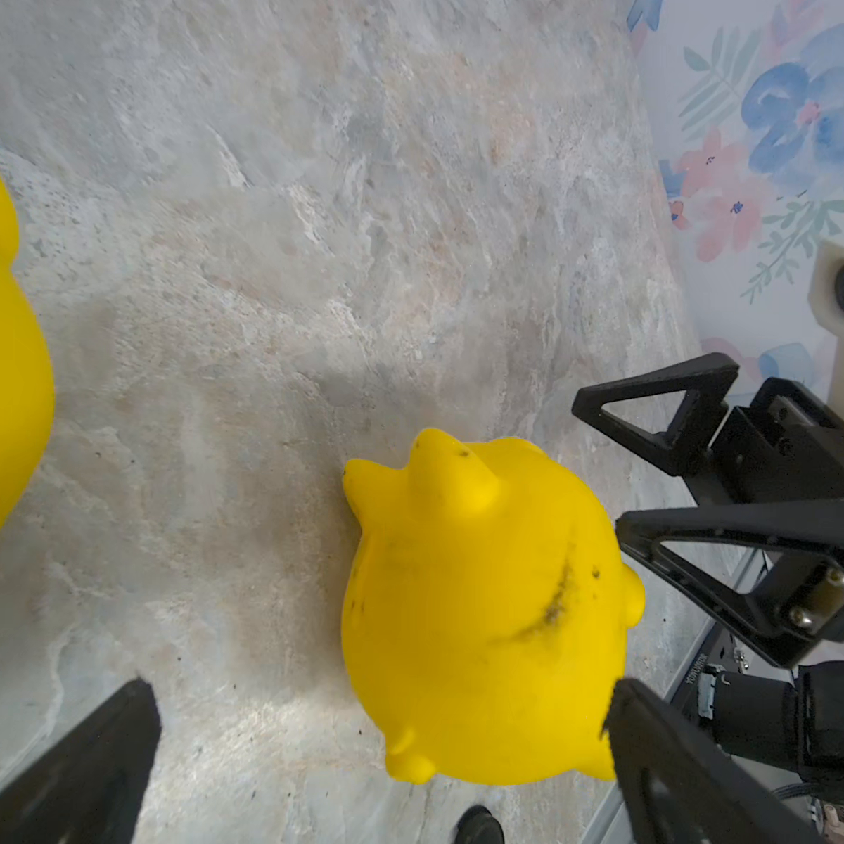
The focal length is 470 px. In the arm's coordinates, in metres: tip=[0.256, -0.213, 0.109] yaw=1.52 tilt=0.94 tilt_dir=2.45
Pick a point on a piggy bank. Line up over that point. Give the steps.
Piggy bank: at (491, 596)
Spot straight below the gripper: (215, 634)
Gap right in the picture ~ 0.048 m
Gap up in the picture ~ 0.014 m
Picture right, in the arm's axes = (cos(yaw), sin(yaw)) = (cos(1.52), sin(1.52)) = (0.051, 0.999)
Picture up, in the arm's axes = (-sin(yaw), cos(yaw)) = (-0.999, 0.051)
Move = gap right * picture right + gap up * picture up = 0.048 * (0.051, 0.999) + 0.014 * (-0.999, 0.051) = (-0.012, 0.049) m
Goal = tip + move = (0.256, -0.213) + (-0.012, 0.049) = (0.244, -0.164) m
Length of the move = sqrt((-0.012)**2 + 0.049**2) = 0.050 m
Lined up to begin with (within 0.02 m)? 0.050 >= 0.02, so no
